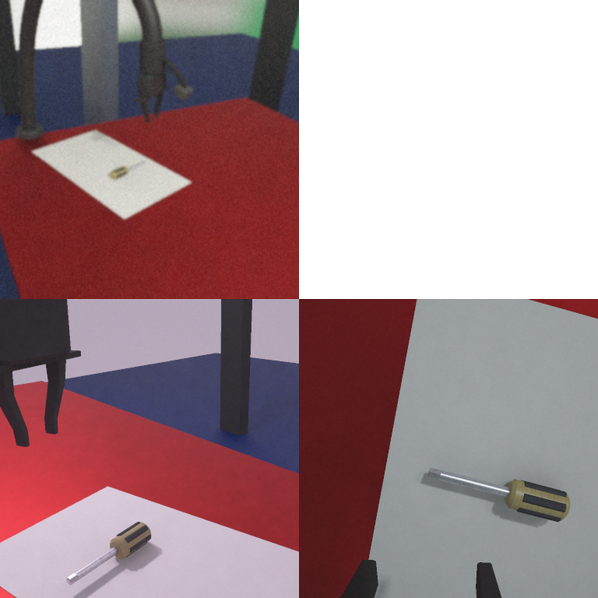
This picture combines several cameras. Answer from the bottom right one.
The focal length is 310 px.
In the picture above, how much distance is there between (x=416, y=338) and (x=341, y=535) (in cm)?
20.2

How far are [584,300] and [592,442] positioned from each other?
0.111 meters

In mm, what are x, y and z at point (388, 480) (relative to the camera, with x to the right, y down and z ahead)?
(-54, 29, 287)

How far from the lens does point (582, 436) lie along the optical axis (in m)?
0.260

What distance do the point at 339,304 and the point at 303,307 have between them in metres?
0.028

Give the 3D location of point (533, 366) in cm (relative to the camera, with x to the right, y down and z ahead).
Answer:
(6.6, -6.4, 24.3)

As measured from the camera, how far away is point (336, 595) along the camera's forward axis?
1.124ft

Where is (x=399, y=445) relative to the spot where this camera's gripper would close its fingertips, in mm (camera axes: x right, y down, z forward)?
(-35, -49, 158)

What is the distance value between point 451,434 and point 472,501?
0.219 ft

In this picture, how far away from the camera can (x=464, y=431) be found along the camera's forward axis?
26.6 cm

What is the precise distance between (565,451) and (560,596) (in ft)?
0.532

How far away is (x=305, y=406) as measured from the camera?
26.9 cm

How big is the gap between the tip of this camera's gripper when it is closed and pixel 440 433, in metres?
0.162

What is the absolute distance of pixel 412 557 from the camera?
317 millimetres

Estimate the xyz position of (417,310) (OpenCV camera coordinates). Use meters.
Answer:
(-0.023, -0.103, 0.234)

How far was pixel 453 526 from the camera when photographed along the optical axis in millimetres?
301

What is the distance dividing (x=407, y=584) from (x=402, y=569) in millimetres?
21

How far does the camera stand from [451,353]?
0.800ft

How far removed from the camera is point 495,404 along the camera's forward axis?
25.6 cm

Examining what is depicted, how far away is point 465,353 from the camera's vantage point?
24.3 cm
